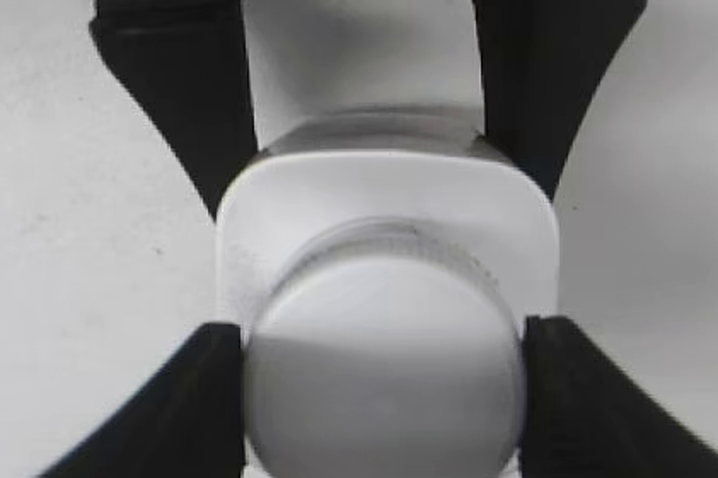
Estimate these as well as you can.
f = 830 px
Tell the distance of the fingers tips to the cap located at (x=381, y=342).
2.3 centimeters
